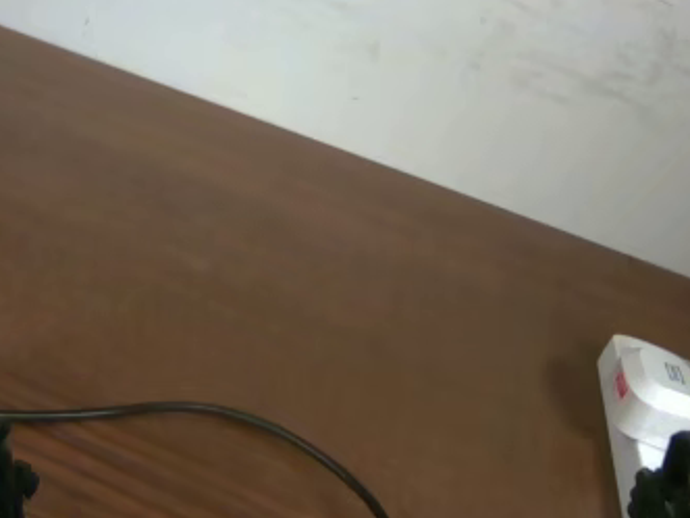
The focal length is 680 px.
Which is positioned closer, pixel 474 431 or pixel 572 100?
pixel 474 431

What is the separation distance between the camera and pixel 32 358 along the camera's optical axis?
1.059 feet

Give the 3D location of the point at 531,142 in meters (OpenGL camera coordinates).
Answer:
(0.167, 0.105, -0.603)

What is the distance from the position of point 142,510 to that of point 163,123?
37.3 cm

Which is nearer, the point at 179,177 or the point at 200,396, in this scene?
the point at 200,396

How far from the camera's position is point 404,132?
62.1cm

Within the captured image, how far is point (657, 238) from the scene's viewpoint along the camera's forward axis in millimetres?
622

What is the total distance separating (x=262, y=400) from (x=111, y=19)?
0.448 m

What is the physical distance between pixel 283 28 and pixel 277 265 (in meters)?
0.260

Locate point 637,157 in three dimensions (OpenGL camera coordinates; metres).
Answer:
(0.257, 0.090, -0.590)

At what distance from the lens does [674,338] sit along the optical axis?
20.58 inches

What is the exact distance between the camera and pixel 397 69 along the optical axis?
1.953ft

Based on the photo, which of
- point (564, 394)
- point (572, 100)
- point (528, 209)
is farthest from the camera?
point (528, 209)

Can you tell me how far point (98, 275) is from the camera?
385mm

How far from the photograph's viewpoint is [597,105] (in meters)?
0.575

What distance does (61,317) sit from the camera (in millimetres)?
350

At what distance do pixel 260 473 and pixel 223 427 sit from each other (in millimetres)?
30

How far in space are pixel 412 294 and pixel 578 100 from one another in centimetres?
24.9

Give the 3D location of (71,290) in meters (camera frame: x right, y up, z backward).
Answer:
(-0.149, -0.017, -0.369)

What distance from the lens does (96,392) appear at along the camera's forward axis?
1.044 ft

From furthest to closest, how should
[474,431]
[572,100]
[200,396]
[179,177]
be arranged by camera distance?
1. [572,100]
2. [179,177]
3. [474,431]
4. [200,396]

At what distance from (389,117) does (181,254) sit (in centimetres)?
27.1

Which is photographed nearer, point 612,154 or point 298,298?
point 298,298
